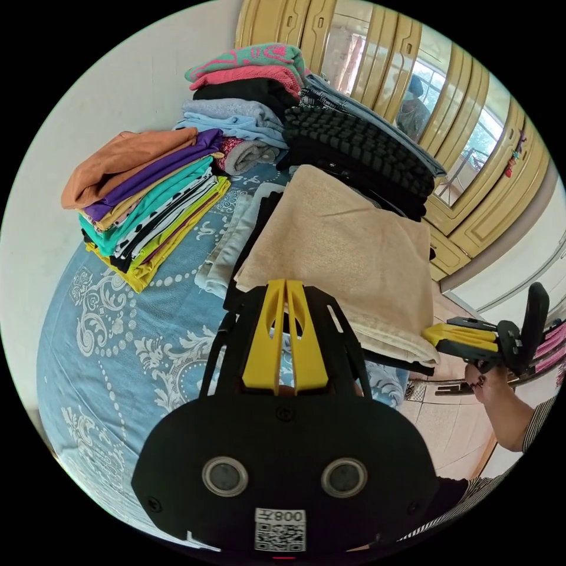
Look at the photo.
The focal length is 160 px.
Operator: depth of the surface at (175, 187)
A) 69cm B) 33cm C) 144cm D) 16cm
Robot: B)
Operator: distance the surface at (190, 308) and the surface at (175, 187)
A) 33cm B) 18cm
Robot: A)
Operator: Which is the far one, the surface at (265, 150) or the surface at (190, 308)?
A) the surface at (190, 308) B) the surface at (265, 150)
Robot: B)
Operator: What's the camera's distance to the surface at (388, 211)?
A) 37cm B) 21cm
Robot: A)
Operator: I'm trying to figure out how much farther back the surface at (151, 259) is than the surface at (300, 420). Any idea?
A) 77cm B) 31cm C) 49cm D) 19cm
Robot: B)
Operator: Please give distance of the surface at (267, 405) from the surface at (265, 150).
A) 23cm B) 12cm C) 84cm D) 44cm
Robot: C)
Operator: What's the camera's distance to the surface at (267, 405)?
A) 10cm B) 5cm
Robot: B)
